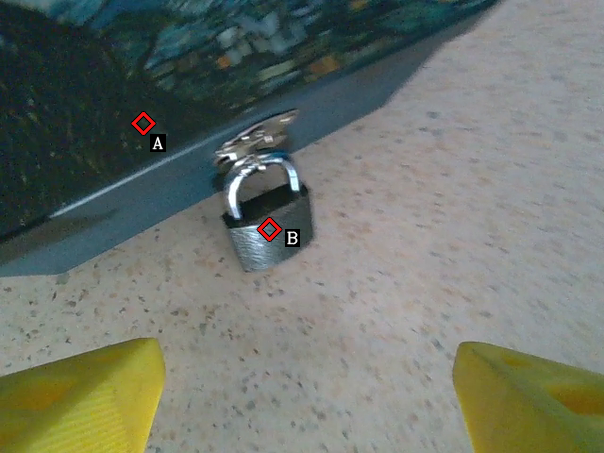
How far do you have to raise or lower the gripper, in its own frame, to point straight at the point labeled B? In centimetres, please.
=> up: 1.4 cm
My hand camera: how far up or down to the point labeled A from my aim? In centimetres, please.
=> up: 5.7 cm
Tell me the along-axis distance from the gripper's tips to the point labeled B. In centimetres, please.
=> 4.5 cm
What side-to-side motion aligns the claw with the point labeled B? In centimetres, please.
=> left: 1.3 cm
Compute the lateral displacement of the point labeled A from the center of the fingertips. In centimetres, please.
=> left: 3.4 cm
